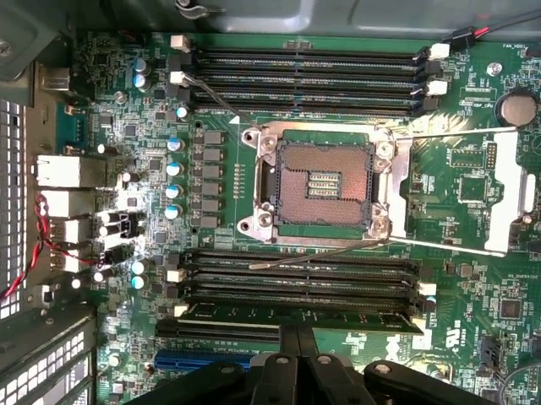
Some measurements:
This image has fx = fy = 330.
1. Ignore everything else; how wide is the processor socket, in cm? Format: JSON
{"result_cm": 6}
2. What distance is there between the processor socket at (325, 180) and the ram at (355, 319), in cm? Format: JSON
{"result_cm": 8}
